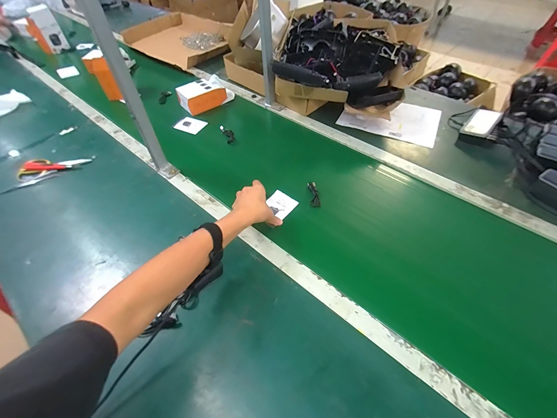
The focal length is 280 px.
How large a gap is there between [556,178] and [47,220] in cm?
120.0

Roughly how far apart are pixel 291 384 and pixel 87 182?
26.85 inches

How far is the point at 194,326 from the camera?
484 millimetres

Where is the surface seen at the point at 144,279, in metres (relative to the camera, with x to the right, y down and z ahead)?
(-0.176, 0.093, 0.362)

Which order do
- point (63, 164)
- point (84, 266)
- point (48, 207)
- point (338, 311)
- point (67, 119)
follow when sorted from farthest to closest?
point (67, 119)
point (63, 164)
point (48, 207)
point (84, 266)
point (338, 311)

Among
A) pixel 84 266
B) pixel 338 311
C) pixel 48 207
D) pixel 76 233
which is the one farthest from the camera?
pixel 48 207

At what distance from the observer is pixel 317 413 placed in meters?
0.406

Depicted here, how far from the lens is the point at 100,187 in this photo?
0.704 metres

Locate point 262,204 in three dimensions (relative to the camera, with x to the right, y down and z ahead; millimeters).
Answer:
(-32, -9, 557)

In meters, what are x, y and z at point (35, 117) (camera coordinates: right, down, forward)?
(-0.822, -0.310, 0.931)

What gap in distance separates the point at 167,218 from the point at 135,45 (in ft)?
3.533

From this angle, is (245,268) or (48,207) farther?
(48,207)

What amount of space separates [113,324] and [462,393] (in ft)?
1.652

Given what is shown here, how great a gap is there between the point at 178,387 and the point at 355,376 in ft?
0.917

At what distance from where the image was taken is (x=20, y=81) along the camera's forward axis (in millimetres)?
1128

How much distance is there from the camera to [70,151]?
0.814 meters

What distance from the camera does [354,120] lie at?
0.862m

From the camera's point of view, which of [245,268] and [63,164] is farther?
[63,164]

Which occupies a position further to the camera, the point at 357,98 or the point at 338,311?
the point at 357,98

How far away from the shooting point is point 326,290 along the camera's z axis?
526 millimetres

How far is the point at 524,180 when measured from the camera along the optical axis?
695mm

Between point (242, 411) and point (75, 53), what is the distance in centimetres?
152.8

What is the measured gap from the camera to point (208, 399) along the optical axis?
1.372 feet
